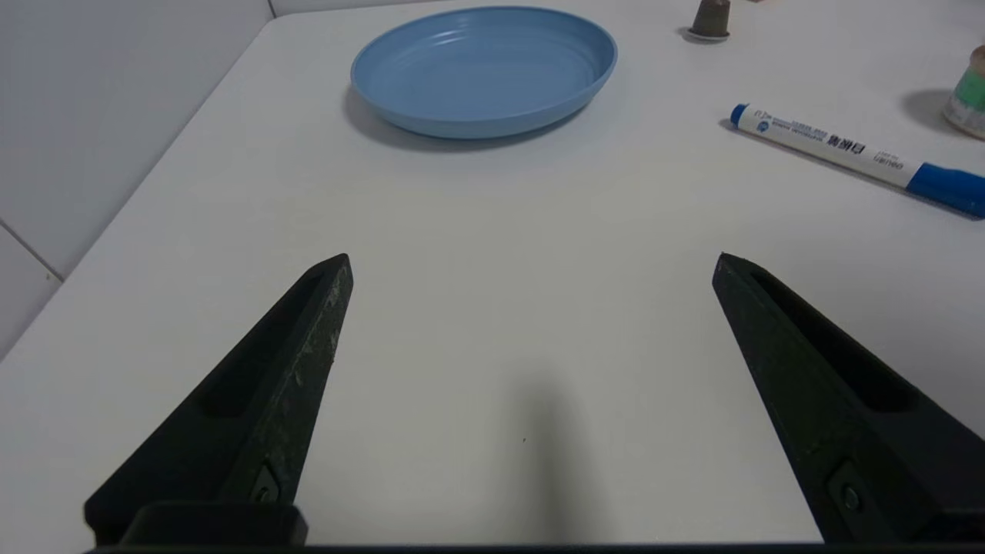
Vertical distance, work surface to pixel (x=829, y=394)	104 millimetres
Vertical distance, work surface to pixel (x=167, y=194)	0 millimetres
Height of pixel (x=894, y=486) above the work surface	108 millimetres
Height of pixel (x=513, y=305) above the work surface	0 millimetres
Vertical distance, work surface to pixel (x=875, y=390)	104 millimetres
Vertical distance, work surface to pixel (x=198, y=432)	118 millimetres
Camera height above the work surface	180 millimetres
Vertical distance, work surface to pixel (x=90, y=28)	86 millimetres
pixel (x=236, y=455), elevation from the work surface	118 millimetres
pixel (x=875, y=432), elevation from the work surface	109 millimetres
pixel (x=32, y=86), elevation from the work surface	79 millimetres
